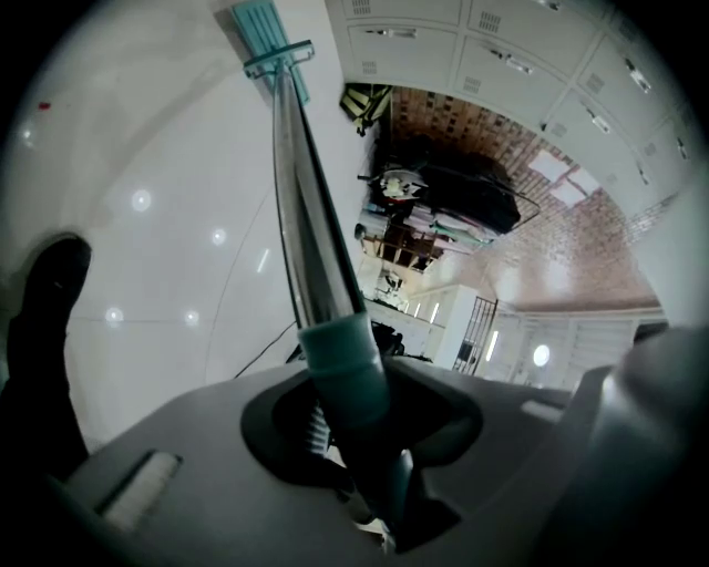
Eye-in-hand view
**Question:** i need the depth for the surface at (x=506, y=260)
Measure in m. Roughly is fine.
**Answer:** Approx. 2.1m.

**Question:** how far away is the surface at (x=357, y=227) from the camera in this shot
Measure in m. Roughly is fine.
**Answer:** Approx. 1.5m.

**Question:** Give the 3D distance separating the surface at (x=430, y=135) and the surface at (x=428, y=208). Measure in m. Roughly is fine.
**Answer:** Approx. 0.8m.

**Question:** How much farther than the surface at (x=343, y=205) is the surface at (x=428, y=208) from the camera in m? Roughly is fine.
**Answer:** Approx. 0.6m.

